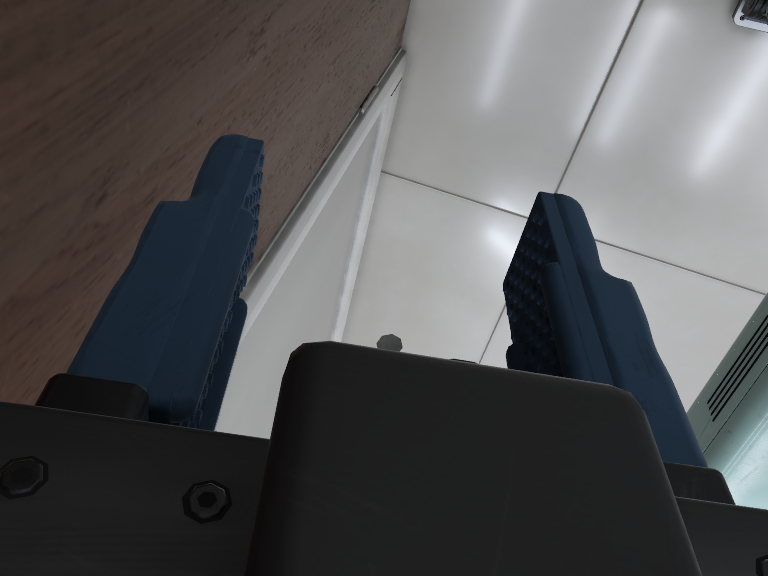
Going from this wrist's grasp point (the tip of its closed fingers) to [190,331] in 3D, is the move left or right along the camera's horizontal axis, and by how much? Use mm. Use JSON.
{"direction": "left", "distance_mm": 30}

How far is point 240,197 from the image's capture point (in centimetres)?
12.7

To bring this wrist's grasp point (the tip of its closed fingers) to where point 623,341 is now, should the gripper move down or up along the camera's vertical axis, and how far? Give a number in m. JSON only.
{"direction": "down", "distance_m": 0.026}

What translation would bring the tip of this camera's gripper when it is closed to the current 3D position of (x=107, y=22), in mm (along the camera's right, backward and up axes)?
(-138, -176, 114)

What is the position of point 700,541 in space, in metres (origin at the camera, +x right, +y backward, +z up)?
(0.035, -0.074, -0.028)

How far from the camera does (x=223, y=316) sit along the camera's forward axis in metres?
0.10

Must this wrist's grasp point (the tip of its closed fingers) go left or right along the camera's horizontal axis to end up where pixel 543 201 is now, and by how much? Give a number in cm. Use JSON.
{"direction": "right", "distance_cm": 3.3}

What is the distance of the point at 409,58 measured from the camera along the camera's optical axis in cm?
129.8

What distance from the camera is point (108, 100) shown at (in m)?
0.36

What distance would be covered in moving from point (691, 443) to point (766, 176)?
4.475 feet

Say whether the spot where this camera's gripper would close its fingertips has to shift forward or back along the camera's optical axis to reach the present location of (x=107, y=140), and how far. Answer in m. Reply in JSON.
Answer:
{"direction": "forward", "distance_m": 0.211}

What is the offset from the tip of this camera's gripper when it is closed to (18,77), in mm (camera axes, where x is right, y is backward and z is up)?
(-155, -127, 72)

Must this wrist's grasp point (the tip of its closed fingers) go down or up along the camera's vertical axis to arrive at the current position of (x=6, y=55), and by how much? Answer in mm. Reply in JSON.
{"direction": "up", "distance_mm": 77}

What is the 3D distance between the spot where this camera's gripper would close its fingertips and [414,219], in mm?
1377

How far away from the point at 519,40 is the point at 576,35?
9.9 centimetres

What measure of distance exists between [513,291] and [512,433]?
108 millimetres

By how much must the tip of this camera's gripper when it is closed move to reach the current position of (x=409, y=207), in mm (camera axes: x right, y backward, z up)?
(55, -1352, 163)

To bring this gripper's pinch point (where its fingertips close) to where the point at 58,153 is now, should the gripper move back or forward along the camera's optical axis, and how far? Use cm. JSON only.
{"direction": "forward", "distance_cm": 17.1}

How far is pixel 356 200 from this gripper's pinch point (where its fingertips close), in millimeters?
1208

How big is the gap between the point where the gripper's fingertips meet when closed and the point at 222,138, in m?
0.04
